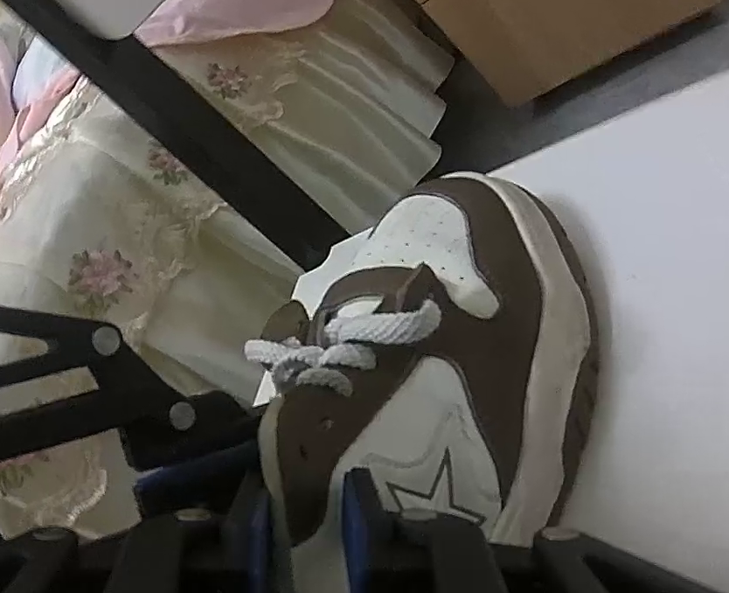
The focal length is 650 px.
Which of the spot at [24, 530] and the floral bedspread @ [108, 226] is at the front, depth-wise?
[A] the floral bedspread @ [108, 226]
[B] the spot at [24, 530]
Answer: B
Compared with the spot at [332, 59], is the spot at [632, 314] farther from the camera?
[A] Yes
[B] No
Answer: B
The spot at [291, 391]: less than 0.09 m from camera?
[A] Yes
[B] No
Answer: B
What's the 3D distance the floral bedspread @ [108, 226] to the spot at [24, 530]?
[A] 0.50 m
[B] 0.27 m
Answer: B
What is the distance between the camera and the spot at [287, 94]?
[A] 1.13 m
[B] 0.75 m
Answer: B
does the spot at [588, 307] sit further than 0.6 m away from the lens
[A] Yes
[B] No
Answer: B
